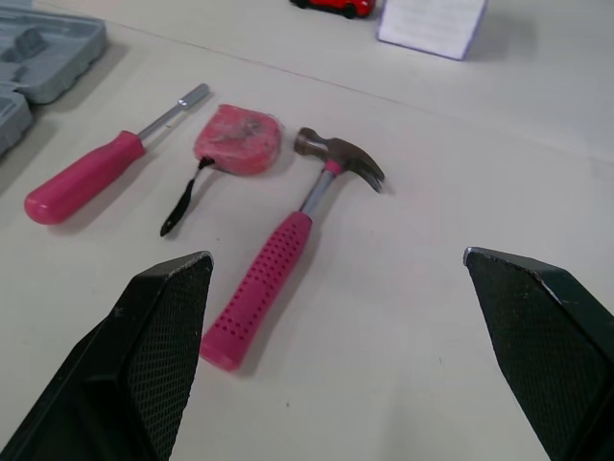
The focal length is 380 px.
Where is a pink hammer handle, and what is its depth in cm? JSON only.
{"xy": [226, 341], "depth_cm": 17.8}
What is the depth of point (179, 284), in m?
0.078
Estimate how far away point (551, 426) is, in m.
0.068
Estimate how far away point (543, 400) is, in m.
0.070
